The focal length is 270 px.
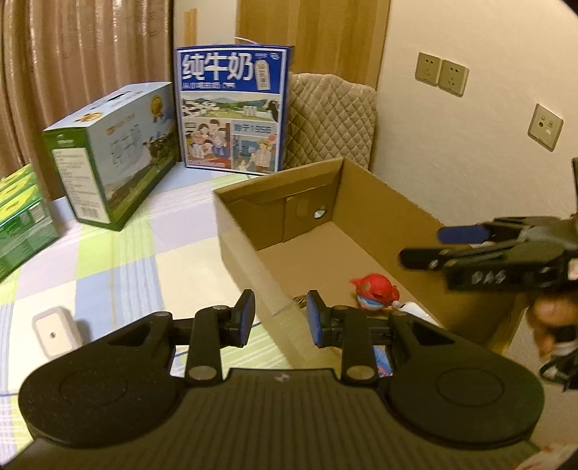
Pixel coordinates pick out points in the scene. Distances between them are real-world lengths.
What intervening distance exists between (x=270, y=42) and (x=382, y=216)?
1.575 ft

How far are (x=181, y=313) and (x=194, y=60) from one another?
17.55 inches

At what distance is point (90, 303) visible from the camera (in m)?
0.31

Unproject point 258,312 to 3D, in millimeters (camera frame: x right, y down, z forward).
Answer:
(-28, 97, 310)

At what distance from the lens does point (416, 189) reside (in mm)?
798

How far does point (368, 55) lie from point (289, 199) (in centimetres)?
63.8

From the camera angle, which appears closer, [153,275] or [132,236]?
[153,275]

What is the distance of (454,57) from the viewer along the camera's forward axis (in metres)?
0.51

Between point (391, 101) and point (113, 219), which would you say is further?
point (391, 101)

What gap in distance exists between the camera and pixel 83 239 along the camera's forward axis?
39.4cm

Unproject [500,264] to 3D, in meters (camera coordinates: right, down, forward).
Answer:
(0.123, 0.019, 0.114)

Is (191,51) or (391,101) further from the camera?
(391,101)

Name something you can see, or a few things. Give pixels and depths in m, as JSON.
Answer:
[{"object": "tall blue milk carton", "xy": [231, 109], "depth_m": 0.483}, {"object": "open cardboard box", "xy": [383, 203], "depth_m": 0.360}, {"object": "green-and-white milk case", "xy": [116, 152], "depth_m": 0.371}]

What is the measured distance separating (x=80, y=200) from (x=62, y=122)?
145 mm

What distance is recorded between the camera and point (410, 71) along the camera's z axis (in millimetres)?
651

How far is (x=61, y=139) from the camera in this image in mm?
300

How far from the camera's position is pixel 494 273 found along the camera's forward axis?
0.386 feet

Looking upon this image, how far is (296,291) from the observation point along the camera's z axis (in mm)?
361
